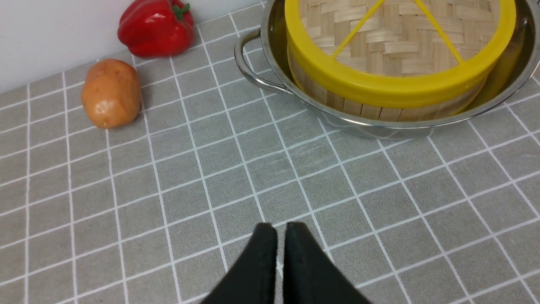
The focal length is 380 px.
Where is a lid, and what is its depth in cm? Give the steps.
Pixel: (368, 42)
Edges: (294, 47), (505, 47)
Apparent size = 505 - 294 = 211 px
True size ≈ 19.0 cm
Depth = focal length · true size / apparent size = 380 · 19.0 / 211 = 34.2 cm
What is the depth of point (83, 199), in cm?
40.8
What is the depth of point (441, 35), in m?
0.35
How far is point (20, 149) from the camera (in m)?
0.45
